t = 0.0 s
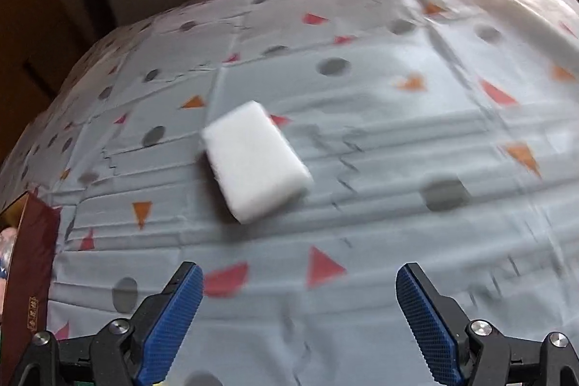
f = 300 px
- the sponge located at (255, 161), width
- I'd say 5.9 cm.
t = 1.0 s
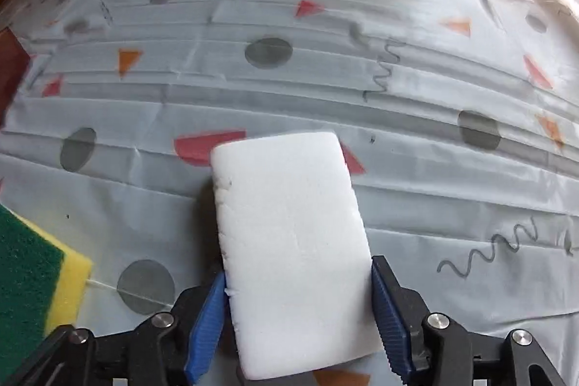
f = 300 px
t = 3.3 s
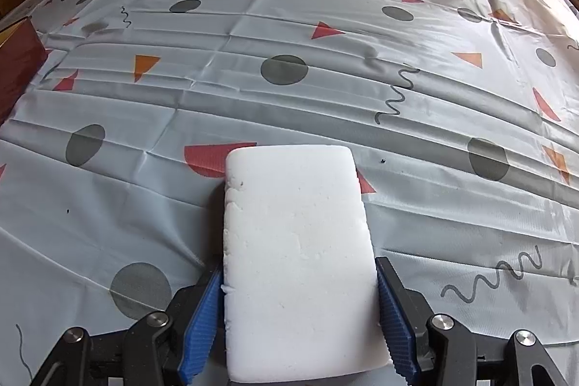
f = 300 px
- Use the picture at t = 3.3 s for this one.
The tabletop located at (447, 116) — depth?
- Its depth is about 16.8 cm.
